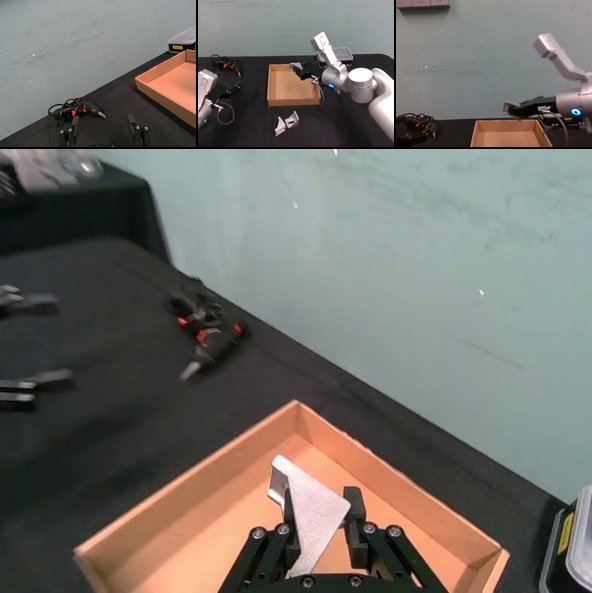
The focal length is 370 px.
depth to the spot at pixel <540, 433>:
578mm
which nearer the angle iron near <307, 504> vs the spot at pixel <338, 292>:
the angle iron near <307, 504>
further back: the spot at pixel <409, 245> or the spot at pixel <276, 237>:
the spot at pixel <276, 237>
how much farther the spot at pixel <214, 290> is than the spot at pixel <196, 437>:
697mm
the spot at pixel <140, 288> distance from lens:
548mm
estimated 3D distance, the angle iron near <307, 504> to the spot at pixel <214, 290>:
976mm
